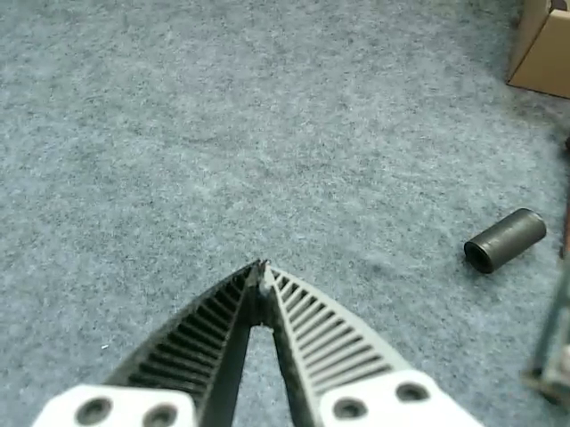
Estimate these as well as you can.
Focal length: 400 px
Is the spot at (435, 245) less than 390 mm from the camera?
yes
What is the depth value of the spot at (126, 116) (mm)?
253 mm
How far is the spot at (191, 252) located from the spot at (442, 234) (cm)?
13.1 cm
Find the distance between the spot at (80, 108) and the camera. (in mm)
259 mm
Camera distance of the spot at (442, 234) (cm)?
20.8 cm
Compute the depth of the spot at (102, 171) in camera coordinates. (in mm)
238 mm
